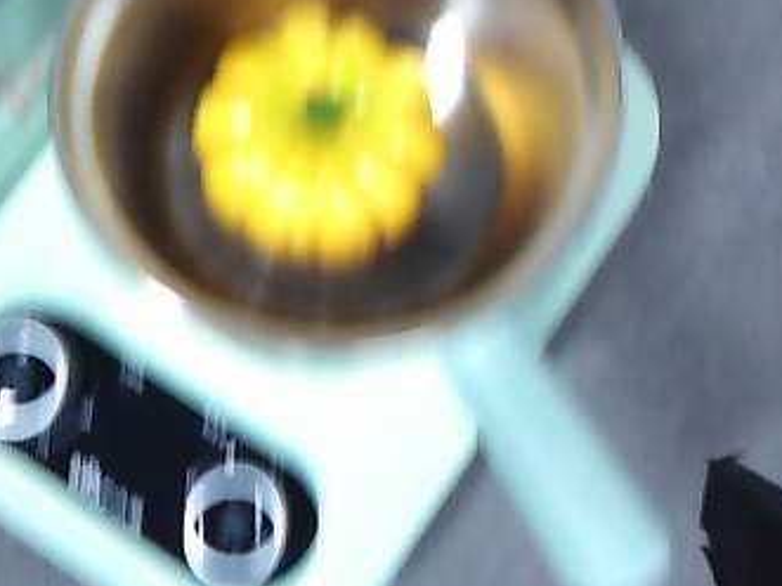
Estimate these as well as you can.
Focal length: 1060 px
[request] If one arm comes in from the left edge of the photo and another from the right, which arm is nearer to the steamer, left or right?
[reply] left
[request] In the camera view, is neither 'the gripper is right of the steamer' nor 'the steamer is left of the gripper' false?
[reply] yes
